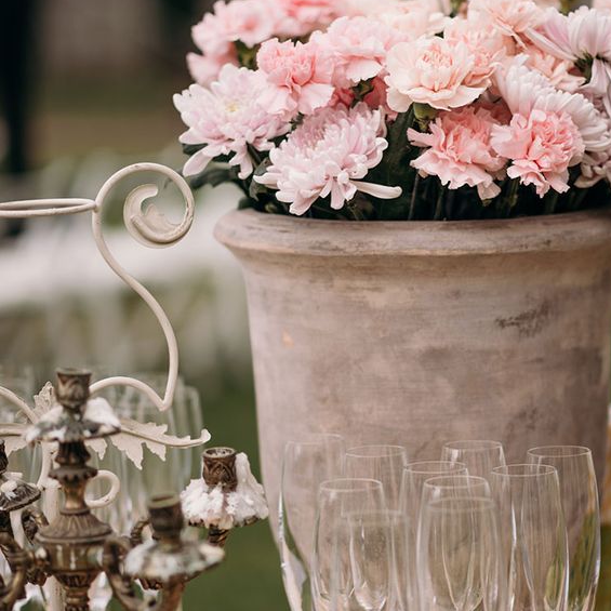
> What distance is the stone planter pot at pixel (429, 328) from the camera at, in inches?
about 58.4in
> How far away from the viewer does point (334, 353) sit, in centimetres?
about 150.3cm
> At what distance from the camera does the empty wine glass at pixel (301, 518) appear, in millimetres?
about 1448mm
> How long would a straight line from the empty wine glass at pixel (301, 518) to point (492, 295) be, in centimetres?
about 20.8cm
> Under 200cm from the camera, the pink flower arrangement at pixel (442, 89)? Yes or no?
yes
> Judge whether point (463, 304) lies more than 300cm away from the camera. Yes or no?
no
